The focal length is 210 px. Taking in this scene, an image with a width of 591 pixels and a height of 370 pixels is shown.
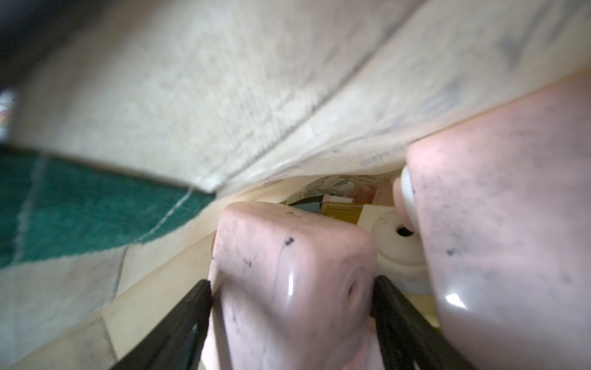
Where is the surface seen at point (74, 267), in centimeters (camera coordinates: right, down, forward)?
(-6.6, 2.6, 6.4)

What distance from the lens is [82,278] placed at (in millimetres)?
71

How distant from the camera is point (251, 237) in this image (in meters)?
0.081

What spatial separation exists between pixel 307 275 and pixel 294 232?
13 millimetres

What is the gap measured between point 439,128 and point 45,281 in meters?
0.129

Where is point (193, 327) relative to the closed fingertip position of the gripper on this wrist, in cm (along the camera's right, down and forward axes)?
(-3.7, 0.3, -1.6)

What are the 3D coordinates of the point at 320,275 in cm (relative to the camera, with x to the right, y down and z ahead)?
(1.0, 2.9, 6.6)

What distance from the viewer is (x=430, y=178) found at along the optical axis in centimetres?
7.2

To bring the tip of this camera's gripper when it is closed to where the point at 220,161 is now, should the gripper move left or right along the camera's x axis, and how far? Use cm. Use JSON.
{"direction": "left", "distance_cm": 1.8}

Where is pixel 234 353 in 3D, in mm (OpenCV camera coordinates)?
(-21, 63, 79)

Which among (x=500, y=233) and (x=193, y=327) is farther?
(x=193, y=327)

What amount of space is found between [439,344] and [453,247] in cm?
2.7

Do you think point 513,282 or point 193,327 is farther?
point 193,327

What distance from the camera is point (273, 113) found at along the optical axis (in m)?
0.047

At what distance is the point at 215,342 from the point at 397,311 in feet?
0.244

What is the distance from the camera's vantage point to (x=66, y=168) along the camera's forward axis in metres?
0.042

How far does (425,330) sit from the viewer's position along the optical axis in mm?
64

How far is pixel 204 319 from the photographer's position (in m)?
0.088

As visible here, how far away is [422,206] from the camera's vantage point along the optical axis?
0.073 metres

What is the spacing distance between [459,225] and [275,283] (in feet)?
0.202

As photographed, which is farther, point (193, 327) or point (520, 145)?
point (193, 327)

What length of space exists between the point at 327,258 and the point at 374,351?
2.45 inches

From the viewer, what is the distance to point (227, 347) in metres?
0.082

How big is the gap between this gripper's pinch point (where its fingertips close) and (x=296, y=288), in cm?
3.6
